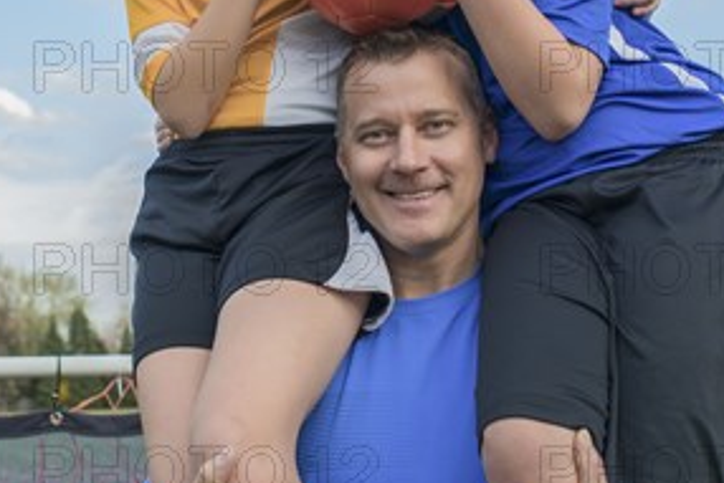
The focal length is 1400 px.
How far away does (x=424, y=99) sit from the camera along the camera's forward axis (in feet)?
9.32

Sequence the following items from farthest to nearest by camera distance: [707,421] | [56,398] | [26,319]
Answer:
[26,319]
[56,398]
[707,421]

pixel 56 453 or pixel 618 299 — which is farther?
pixel 56 453

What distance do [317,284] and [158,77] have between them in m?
0.62

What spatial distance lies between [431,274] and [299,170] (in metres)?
0.37

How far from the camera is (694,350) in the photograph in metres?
2.81

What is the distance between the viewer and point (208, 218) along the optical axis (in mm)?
3061

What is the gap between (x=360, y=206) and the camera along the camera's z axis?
2978 mm

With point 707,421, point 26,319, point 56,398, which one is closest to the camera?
point 707,421

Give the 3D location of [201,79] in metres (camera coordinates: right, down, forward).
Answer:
(-0.35, -0.35, 3.03)

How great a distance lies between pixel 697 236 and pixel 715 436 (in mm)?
395

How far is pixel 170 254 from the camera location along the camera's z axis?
310cm

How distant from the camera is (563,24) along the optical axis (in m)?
2.84

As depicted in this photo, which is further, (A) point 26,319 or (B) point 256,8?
(A) point 26,319

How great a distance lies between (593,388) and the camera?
2.73 metres

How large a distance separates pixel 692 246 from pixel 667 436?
38 cm

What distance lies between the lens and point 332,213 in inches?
119

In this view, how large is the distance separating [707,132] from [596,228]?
34 cm

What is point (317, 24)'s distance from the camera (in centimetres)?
316

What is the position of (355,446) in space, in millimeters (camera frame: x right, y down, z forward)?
(-15, 425, 2949)

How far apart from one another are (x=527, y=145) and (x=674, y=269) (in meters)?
0.39

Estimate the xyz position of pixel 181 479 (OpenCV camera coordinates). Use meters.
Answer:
(-0.38, 0.49, 2.92)

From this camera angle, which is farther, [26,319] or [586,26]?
[26,319]
